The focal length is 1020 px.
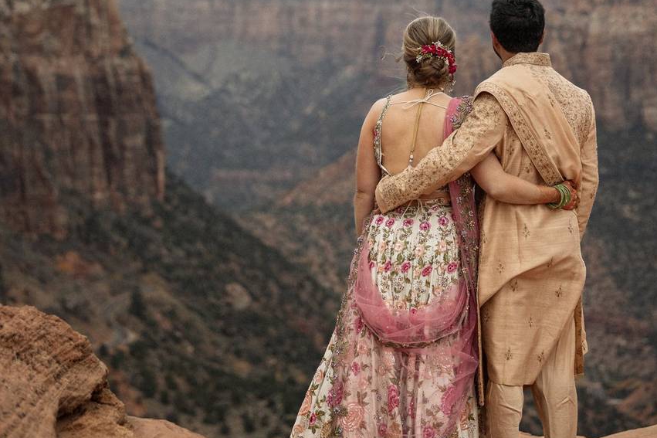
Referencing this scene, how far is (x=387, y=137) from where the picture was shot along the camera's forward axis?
18.9 feet

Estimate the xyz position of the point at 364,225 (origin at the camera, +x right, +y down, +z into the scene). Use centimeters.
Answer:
(21, 4, 597)

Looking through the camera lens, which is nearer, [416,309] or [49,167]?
[416,309]

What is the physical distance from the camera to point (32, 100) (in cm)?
2909

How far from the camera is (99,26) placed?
32.9m

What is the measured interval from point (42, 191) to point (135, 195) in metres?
6.36

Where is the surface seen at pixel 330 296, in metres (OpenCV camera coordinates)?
(0.09, 3.05, 40.41)

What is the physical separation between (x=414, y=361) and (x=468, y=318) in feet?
1.25

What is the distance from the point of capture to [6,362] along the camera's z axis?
216 inches

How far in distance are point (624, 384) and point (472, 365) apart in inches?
1254

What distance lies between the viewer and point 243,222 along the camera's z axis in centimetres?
5943

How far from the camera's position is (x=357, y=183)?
19.6ft

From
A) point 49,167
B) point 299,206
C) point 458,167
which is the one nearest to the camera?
point 458,167

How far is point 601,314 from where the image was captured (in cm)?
4341

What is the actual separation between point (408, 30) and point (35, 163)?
23.4 m

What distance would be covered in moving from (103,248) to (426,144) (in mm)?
24787

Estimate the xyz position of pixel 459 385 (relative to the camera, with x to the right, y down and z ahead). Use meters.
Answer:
(0.72, 0.91, 5.60)

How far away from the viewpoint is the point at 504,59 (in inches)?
229

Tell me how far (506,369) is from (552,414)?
40 centimetres

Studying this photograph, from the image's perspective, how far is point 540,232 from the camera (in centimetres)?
561

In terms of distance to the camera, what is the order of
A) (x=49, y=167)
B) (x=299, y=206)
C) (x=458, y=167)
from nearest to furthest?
(x=458, y=167) → (x=49, y=167) → (x=299, y=206)

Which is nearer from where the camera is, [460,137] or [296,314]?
[460,137]
